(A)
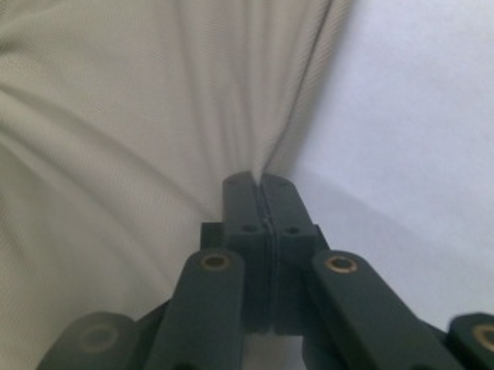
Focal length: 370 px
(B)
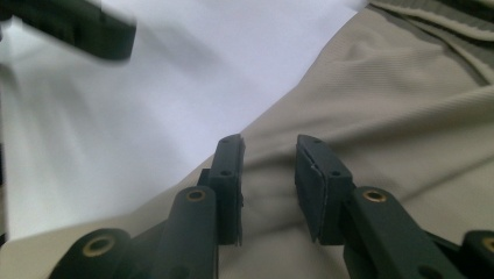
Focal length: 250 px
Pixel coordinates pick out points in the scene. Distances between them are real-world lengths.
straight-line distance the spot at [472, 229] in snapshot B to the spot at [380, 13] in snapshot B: 5.7 inches
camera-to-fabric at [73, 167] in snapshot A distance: 4.6 inches
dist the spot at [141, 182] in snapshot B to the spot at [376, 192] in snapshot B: 5.0 inches
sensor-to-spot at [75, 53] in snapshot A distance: 5.6 inches
